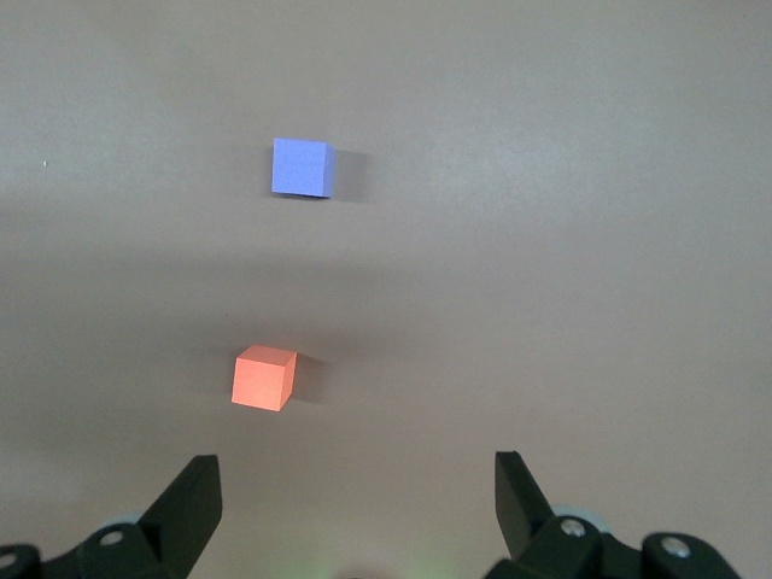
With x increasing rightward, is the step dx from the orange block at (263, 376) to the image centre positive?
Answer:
Yes
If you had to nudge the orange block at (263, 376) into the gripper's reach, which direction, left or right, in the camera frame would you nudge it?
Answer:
Right
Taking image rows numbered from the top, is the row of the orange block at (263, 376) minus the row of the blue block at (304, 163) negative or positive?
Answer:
Positive
